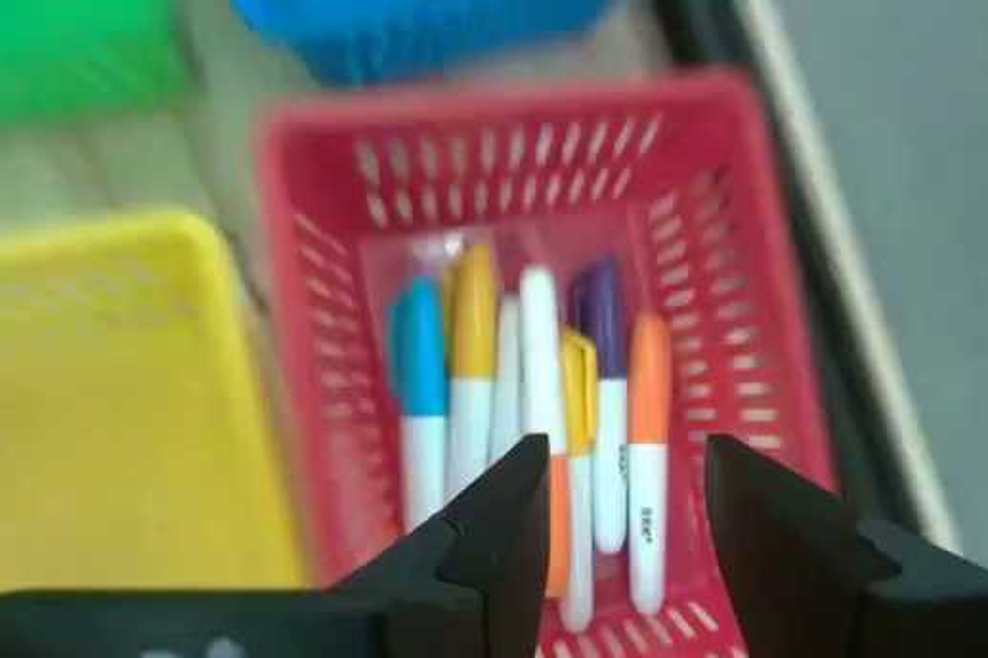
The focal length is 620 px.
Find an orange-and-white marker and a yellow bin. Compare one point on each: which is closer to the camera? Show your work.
Orange-and-white marker: at (652, 347), depth: about 18.5 cm
Yellow bin: at (121, 490), depth: about 15.9 cm
Comparison: 15.9 < 18.5
Closer: yellow bin
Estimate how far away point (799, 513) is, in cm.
7.4
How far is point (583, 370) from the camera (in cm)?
17.8
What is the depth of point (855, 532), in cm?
6.8
